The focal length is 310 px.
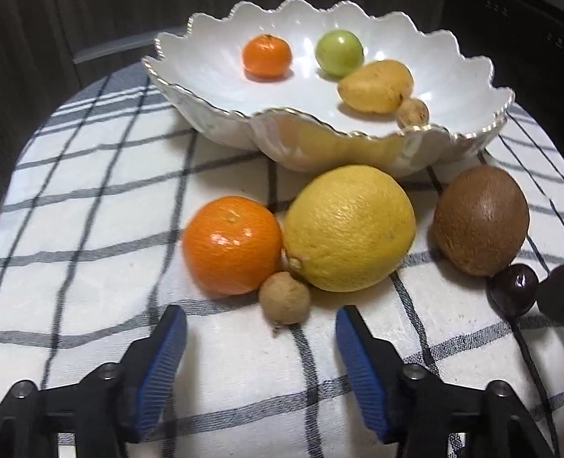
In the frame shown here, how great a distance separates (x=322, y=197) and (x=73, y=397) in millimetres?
110

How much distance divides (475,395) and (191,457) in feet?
0.34

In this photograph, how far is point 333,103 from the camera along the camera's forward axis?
25.2 cm

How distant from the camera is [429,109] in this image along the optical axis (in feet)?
0.81

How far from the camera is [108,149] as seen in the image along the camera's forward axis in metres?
0.22

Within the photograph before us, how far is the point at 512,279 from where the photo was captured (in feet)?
0.43

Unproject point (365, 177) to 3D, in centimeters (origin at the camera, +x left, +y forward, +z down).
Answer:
(-3.5, 12.8, -2.2)

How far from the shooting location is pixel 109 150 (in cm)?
22.0

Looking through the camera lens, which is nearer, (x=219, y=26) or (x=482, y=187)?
(x=482, y=187)

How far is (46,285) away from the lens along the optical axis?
140mm

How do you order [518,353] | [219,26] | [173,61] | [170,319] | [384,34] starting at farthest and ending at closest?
1. [384,34]
2. [219,26]
3. [173,61]
4. [518,353]
5. [170,319]

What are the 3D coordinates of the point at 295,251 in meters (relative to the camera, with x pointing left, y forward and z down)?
(-0.005, 0.124, 0.009)

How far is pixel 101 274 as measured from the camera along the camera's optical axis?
148 mm

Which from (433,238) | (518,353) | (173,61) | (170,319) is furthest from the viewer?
(173,61)

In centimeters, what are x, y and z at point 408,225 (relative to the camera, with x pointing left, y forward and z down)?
(-5.4, 12.6, -0.1)

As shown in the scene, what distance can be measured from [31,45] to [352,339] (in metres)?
0.95

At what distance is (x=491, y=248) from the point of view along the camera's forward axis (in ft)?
0.42

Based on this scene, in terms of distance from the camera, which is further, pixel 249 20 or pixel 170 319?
pixel 249 20

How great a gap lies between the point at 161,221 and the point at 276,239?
0.08 meters

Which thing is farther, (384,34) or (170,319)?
(384,34)

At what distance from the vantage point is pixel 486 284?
0.496ft

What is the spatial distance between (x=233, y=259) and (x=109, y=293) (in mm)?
73

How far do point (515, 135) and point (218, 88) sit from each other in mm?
311
